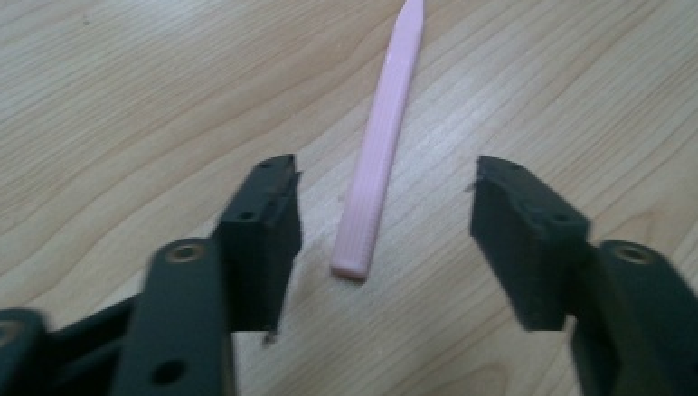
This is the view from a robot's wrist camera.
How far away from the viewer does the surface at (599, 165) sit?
Approximately 14.7 centimeters.
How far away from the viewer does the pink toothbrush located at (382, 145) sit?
Approximately 14.5 centimeters.
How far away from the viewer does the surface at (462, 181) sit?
Approximately 14.4 centimeters.
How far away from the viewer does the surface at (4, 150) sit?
Approximately 14.9 centimeters.
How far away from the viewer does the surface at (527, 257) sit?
Approximately 7.7 centimeters.
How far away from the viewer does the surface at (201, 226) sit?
Approximately 13.8 centimeters.
